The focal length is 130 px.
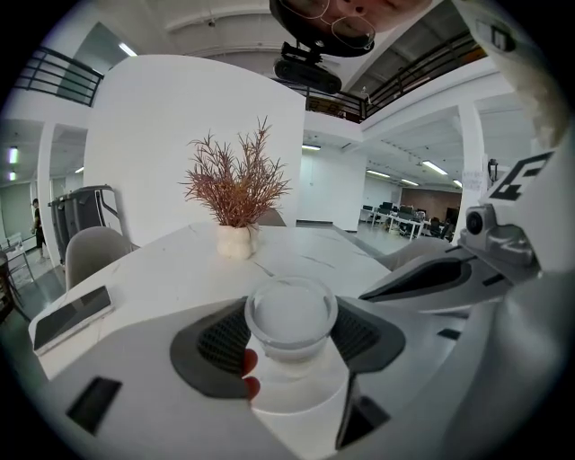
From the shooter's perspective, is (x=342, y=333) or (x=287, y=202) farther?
(x=287, y=202)

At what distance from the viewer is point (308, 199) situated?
150.97 inches

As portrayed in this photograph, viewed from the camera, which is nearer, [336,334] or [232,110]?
[336,334]

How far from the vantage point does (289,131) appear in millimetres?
1183

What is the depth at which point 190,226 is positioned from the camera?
530mm

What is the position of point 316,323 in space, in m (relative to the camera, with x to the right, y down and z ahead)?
(0.017, 0.057, 0.071)

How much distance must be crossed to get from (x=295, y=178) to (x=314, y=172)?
8.619 ft

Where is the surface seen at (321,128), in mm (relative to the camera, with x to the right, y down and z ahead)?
(705, -2157, 2473)

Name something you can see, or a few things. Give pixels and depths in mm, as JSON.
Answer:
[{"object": "white pot", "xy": [236, 242], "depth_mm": 285}, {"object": "cup", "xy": [290, 316], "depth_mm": 75}]

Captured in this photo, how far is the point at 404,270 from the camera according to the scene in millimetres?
98

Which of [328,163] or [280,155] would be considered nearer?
[280,155]

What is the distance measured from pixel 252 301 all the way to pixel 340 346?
0.06 meters

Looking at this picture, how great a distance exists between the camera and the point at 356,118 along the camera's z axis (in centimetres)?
255.5

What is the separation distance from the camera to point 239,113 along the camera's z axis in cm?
104.3

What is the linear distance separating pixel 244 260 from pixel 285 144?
1298 millimetres

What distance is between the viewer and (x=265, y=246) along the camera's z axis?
396 millimetres

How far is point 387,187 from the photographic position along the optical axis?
4124 millimetres

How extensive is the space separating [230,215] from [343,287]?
0.27 m
